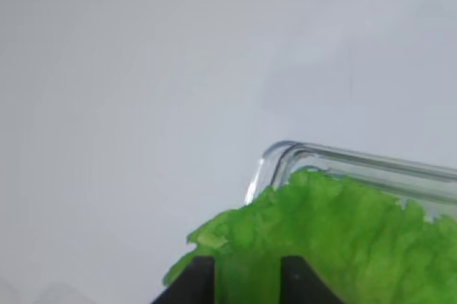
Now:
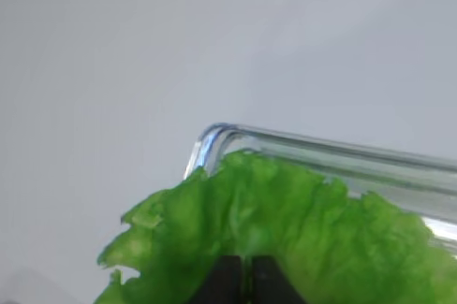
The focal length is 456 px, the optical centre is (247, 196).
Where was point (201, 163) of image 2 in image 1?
[269, 182]
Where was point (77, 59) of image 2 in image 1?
[118, 73]
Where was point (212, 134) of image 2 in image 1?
[278, 151]
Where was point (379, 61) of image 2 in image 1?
[443, 78]
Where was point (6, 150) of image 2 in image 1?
[43, 161]
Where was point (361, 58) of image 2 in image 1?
[422, 75]
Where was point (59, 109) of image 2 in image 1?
[99, 122]
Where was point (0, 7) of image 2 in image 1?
[40, 20]
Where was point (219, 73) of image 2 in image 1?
[268, 89]
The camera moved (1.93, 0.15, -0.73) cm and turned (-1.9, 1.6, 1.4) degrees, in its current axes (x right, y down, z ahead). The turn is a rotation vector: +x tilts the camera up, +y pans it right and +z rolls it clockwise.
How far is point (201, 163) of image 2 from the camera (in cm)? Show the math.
In image 1: (269, 182)
Lens distortion: small
Corrected for the turn = (269, 182) rotated by (1.9, -1.6, -1.4) degrees = (256, 166)
Disparity in x = 256 − 201 = 55 px
Pixels from centre = 256 − 247 = 9 px
Depth = (focal length × move right − pixels from centre × move ahead) / disparity = (456 × 1.93 − 9 × (-0.73)) / 55 = (880.08 − (-6.57)) / 55 = 886.65 / 55 = 16.1 cm
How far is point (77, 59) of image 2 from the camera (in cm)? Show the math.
In image 1: (118, 73)
Lens distortion: small
Corrected for the turn = (118, 73) rotated by (1.9, -1.6, -1.4) degrees = (100, 59)
Disparity in x = 100 − 77 = 23 px
Pixels from centre = 100 − 247 = -147 px
Depth = (focal length × move right − pixels from centre × move ahead) / disparity = (456 × 1.93 − (-147) × (-0.73)) / 23 = (880.08 − 107.31) / 23 = 772.77 / 23 = 33.6 cm
